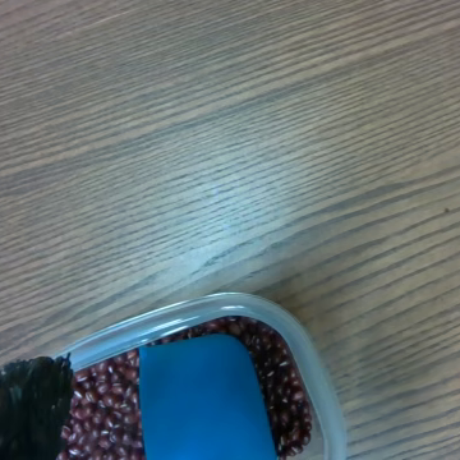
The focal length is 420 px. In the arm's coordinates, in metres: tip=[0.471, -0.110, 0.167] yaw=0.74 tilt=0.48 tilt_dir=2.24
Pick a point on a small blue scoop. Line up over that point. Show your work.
Small blue scoop: at (205, 417)
Where the gripper would land: (268, 313)
Error right in the picture ≈ -0.025 m
Error up in the picture ≈ -0.034 m
Picture right, in the arm's axes = (cos(yaw), sin(yaw)) = (cos(0.74), sin(0.74)) = (0.738, 0.674)
Picture up, in the arm's axes = (-sin(yaw), cos(yaw)) = (-0.674, 0.738)
Move = error right × picture right + error up × picture up = -0.025 × (0.738, 0.674) + (-0.034) × (-0.674, 0.738) = (0.004, -0.042) m
Goal = tip + move = (0.471, -0.110) + (0.004, -0.042) = (0.475, -0.152) m
Length of the move = √(0.004² + (-0.042)²) = 0.042 m
Lined up before moving (within 0.02 m)? 0.042 ≥ 0.02, so no
